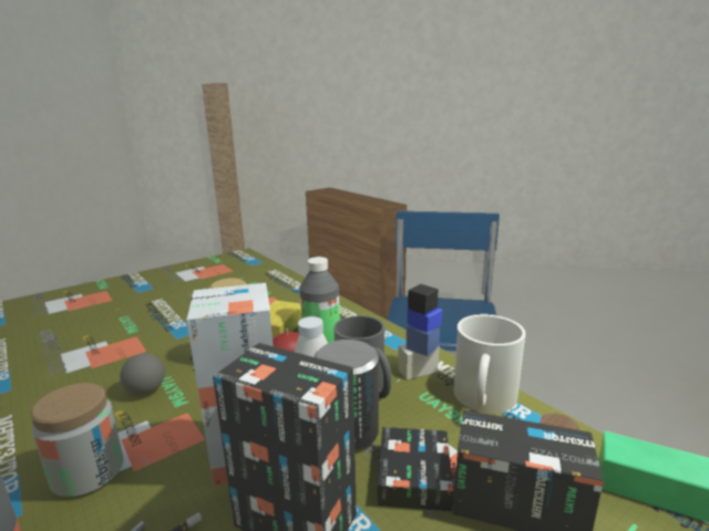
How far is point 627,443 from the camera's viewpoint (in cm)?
47.2

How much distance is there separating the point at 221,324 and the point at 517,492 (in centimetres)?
31.0

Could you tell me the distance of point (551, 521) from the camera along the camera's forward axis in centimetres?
40.7

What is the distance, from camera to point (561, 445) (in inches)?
16.45

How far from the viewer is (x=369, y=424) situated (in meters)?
0.514

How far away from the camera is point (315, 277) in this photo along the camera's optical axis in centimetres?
70.4

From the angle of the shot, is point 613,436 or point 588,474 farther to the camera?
point 613,436

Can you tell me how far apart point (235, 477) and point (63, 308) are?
2.312ft

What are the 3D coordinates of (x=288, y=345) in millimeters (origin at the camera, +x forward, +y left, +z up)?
(652, 95, -115)

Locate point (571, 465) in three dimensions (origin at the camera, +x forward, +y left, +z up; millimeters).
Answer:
(395, -188, -174)

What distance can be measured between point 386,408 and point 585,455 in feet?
0.824

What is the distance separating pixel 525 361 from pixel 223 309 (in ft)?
7.316

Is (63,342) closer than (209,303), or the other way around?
(209,303)

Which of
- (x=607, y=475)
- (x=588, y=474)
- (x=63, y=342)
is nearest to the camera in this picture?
(x=588, y=474)

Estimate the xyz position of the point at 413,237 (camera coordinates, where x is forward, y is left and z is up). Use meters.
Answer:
(1.933, -0.252, 0.120)

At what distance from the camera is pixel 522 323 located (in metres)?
2.759

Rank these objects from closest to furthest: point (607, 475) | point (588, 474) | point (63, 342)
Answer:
1. point (588, 474)
2. point (607, 475)
3. point (63, 342)

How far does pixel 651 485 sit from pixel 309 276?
1.605ft

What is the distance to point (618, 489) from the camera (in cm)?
45.6

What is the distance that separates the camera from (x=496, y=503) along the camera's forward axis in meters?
0.419

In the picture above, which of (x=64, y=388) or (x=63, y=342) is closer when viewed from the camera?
(x=64, y=388)

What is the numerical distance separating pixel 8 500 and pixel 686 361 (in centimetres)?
281.1

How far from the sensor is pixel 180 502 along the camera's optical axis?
459 millimetres
